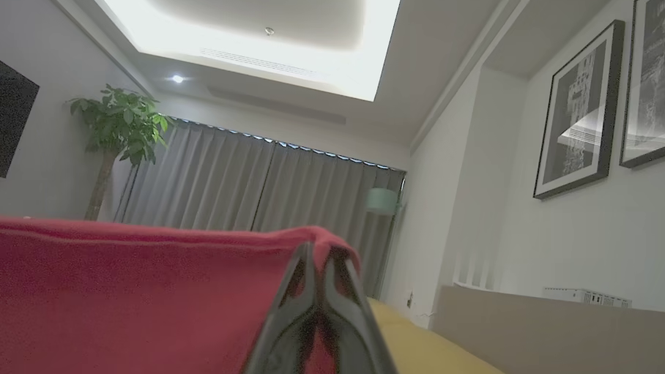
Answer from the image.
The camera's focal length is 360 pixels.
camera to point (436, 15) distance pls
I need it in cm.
221 cm.
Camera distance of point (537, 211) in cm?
163 cm.
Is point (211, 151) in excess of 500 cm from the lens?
Nope.
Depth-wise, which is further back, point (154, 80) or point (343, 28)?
Point (154, 80).
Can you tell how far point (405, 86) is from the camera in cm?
301 cm.
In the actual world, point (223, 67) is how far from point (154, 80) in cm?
117 cm.
